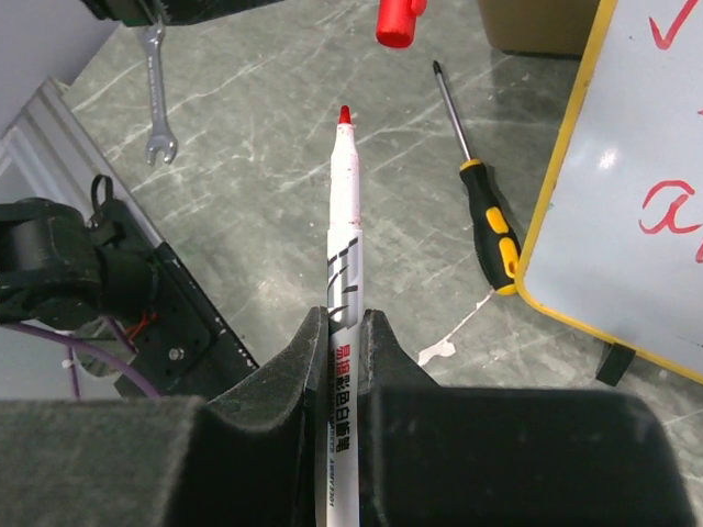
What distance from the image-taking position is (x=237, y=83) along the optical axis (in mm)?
469

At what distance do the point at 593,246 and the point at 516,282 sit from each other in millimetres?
63

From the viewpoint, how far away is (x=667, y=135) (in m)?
0.200

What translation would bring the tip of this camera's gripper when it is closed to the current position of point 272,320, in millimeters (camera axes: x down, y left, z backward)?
(31, 68, -267)

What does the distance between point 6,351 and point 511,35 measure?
58.9 centimetres

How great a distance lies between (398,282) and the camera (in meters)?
0.380

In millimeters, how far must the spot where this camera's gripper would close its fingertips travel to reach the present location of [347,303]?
20

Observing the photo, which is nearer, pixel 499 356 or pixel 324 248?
pixel 499 356

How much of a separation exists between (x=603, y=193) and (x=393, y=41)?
157 millimetres

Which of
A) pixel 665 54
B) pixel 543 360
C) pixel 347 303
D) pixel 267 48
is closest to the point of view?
pixel 347 303

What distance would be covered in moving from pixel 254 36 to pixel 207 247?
213 millimetres

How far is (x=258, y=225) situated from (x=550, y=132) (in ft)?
0.845

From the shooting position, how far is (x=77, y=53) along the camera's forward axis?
0.564 metres

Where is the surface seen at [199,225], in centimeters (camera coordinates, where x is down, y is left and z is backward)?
(-3.6, 14.5, -46.1)

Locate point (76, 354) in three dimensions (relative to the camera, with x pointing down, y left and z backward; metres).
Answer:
(0.090, 0.273, -0.483)

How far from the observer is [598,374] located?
300 millimetres

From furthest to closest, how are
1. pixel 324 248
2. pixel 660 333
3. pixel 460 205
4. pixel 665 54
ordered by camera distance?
pixel 324 248, pixel 460 205, pixel 660 333, pixel 665 54

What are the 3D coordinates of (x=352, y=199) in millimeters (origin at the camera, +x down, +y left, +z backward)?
(-18, 0, -132)

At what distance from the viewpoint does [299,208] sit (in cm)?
42.4

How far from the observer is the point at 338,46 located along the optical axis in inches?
17.06

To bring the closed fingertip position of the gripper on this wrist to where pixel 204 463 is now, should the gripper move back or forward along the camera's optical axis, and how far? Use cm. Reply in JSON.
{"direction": "back", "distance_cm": 10.6}

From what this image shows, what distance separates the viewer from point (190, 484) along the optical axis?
4.2 cm

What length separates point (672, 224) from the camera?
22.4 cm

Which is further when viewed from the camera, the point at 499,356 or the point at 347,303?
the point at 499,356

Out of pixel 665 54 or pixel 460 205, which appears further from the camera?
pixel 460 205

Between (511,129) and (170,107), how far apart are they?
0.343 meters

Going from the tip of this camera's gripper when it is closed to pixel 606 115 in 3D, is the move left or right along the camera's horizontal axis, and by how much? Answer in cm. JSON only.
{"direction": "right", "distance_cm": 11.5}
